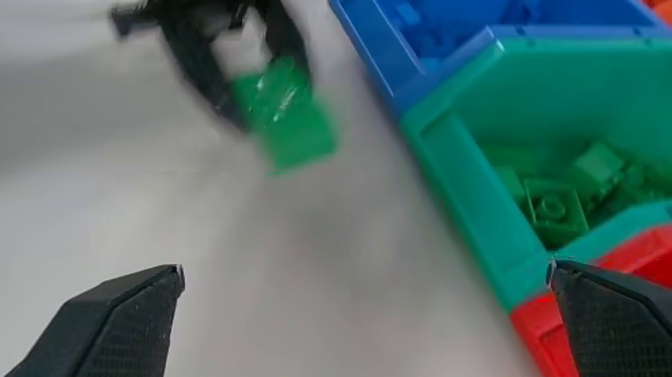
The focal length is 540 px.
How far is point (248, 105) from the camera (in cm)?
24.6
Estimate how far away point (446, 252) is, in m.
0.277
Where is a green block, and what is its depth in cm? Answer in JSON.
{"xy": [291, 127], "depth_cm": 25.0}
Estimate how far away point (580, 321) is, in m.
0.094
